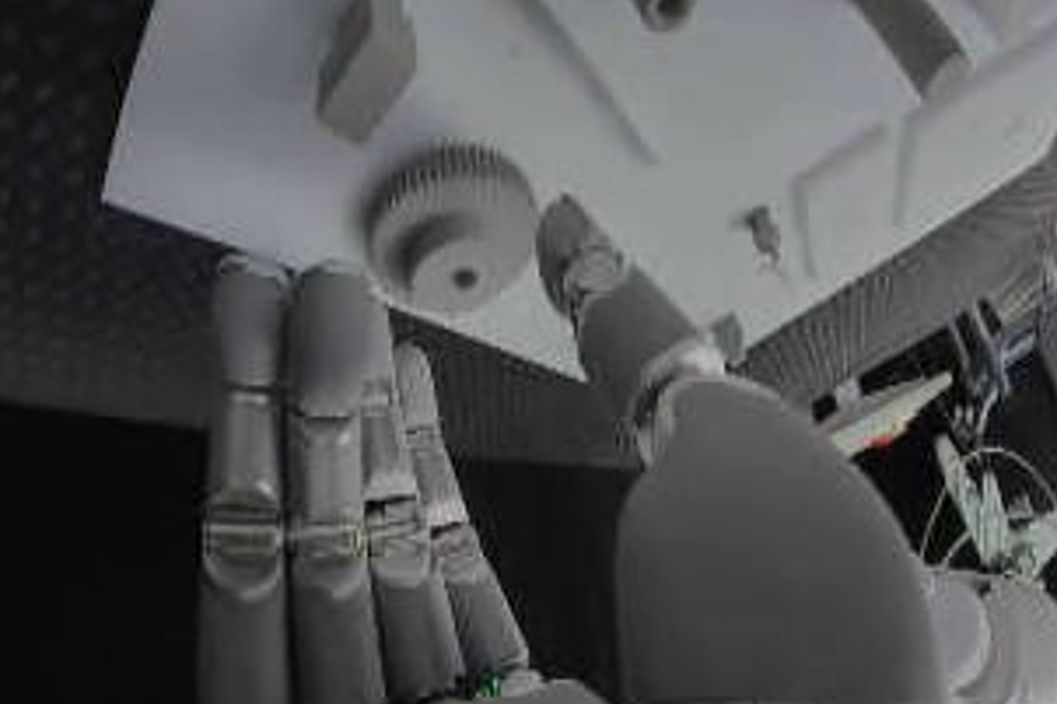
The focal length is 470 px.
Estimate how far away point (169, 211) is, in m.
0.110
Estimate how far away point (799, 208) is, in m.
0.203
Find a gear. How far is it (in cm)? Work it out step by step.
Position in the image: (446, 225)
Opposite edges: (406, 161), (495, 295)
Size in the image = sqrt((495 - 406)^2 + (295 - 161)^2) = 161 px
Real size: about 5.0 cm
Distance = focal length * real size / size in the image = 470 * 5.0 / 161 = 14.6 cm
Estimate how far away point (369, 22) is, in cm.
7.5
